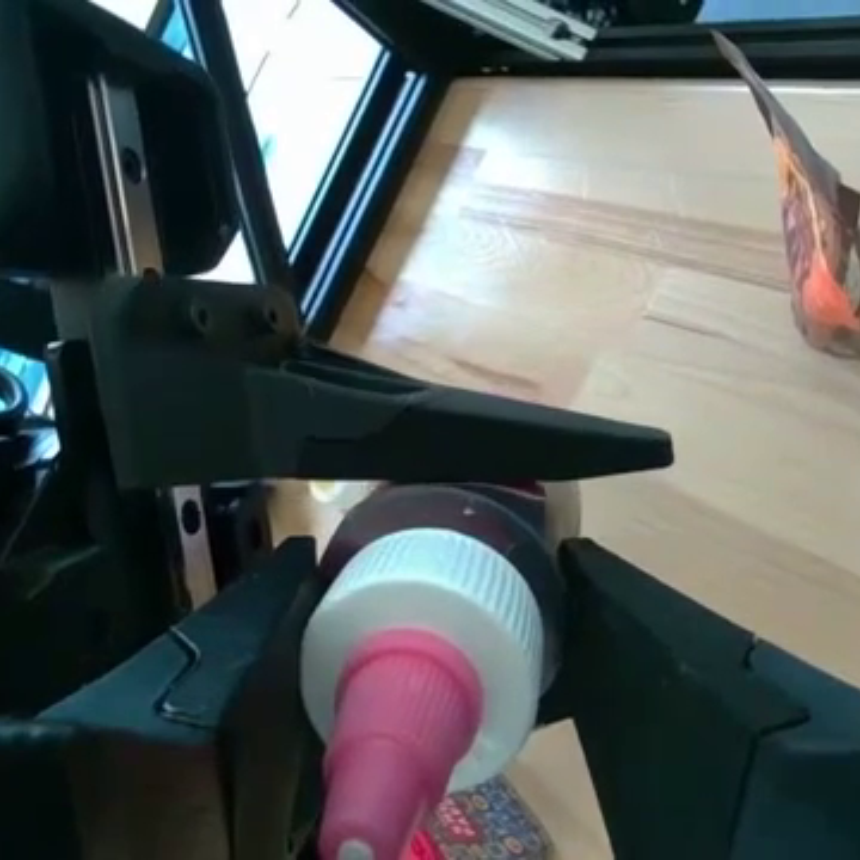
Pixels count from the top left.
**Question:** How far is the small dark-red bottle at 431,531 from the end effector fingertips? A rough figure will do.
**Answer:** 0.02 meters

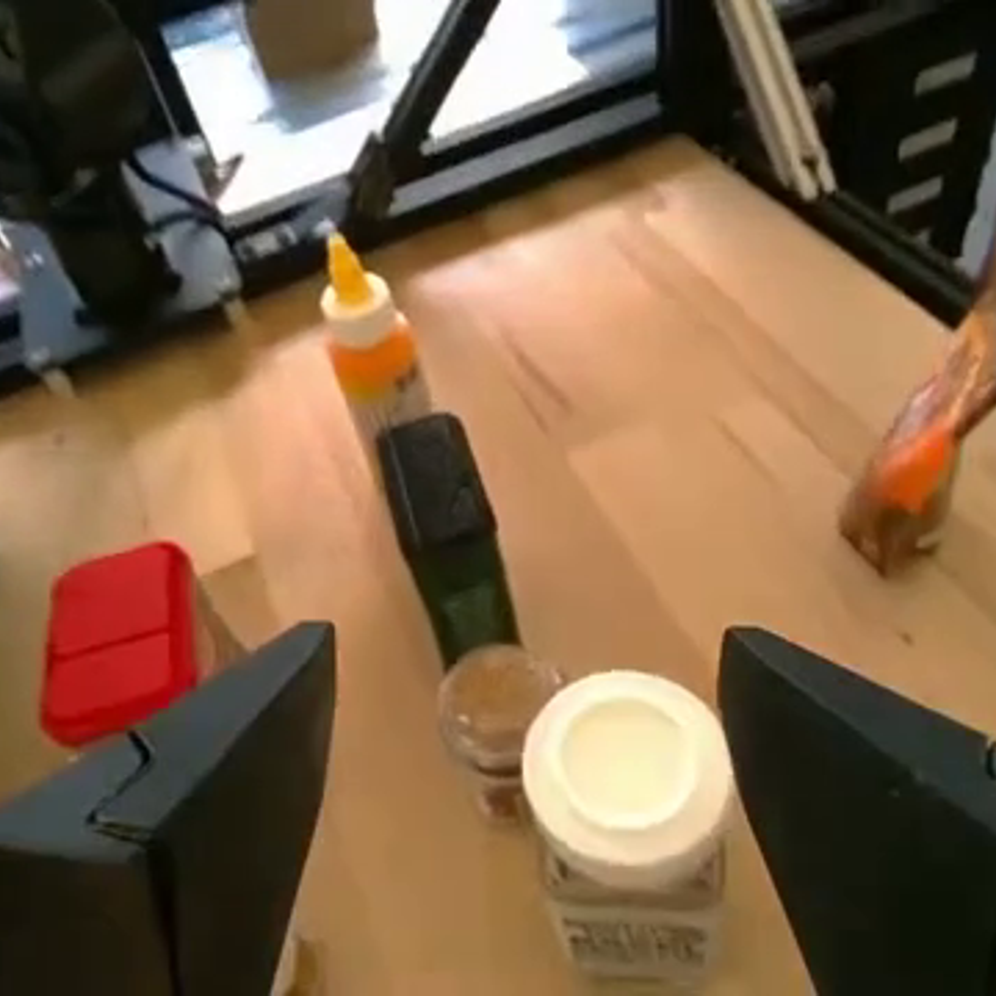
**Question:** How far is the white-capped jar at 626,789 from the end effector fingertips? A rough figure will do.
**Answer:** 0.09 meters

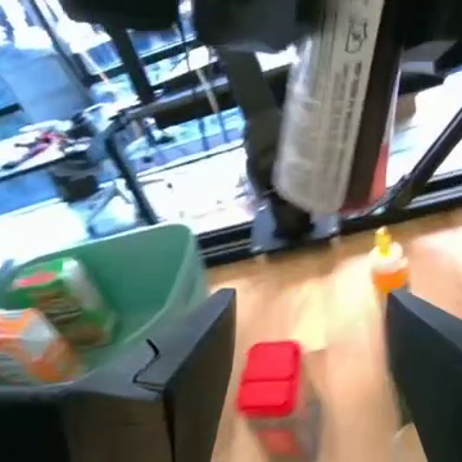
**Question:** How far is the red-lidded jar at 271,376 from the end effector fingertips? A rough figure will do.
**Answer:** 0.23 meters

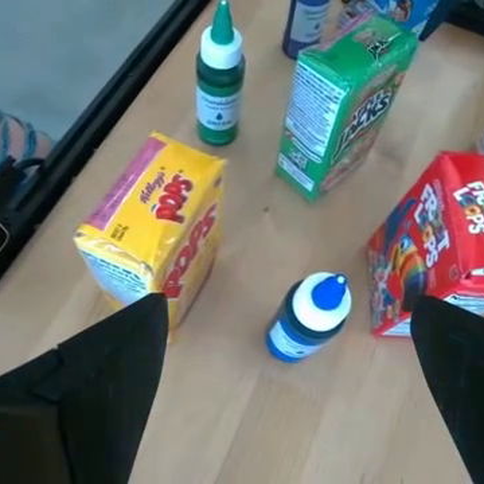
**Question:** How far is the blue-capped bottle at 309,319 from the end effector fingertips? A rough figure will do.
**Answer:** 0.11 meters

